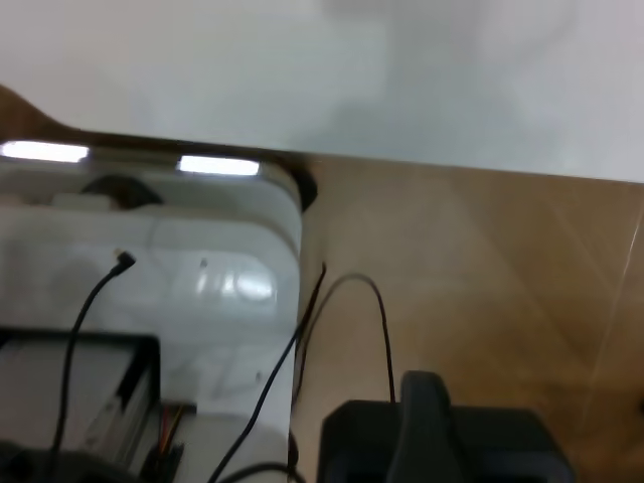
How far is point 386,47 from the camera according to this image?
14.32 inches

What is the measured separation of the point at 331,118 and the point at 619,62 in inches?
6.88

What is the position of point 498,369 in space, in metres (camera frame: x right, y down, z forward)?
(0.279, 0.189, 0.943)

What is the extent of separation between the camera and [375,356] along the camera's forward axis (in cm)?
92.3

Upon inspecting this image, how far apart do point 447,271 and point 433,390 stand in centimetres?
78.1

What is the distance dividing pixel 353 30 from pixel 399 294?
0.570 meters

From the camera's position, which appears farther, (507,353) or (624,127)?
(507,353)

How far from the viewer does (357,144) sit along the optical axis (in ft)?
1.268

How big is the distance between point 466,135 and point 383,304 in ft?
1.741

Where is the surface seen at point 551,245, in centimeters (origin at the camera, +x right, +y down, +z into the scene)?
(33.1, -0.2, 86.7)

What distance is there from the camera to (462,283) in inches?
34.78

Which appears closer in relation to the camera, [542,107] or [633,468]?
[542,107]

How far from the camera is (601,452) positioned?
3.313 feet

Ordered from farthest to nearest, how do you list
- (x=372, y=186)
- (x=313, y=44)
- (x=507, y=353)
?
(x=507, y=353) > (x=372, y=186) > (x=313, y=44)

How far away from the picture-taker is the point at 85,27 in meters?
0.357

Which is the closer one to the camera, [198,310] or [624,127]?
[624,127]

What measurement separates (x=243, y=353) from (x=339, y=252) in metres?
0.304

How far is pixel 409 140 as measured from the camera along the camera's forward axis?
15.19 inches

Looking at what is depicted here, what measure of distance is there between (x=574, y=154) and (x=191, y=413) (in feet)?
1.398

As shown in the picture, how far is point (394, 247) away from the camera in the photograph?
855 mm

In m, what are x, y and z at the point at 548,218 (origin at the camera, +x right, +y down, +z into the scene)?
(0.320, -0.038, 0.850)

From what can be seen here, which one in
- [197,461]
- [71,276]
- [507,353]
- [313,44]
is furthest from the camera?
[507,353]

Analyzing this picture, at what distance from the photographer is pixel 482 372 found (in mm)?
943
